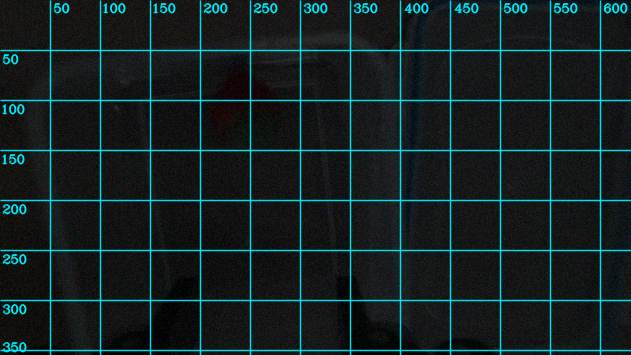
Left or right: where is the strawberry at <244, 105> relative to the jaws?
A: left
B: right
A
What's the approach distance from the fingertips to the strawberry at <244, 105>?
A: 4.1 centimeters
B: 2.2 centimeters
A
